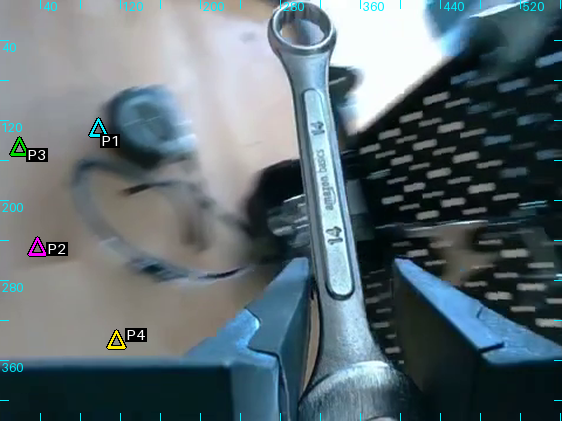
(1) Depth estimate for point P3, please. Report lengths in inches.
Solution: 11.2 inches or so.
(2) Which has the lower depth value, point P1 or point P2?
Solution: It's point P2.
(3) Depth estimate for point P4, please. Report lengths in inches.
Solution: Its depth is about 10.6 inches.
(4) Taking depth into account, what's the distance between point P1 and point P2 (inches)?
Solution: I'd say 4.3 inches.
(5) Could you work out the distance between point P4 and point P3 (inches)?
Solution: About 6.0 inches apart.
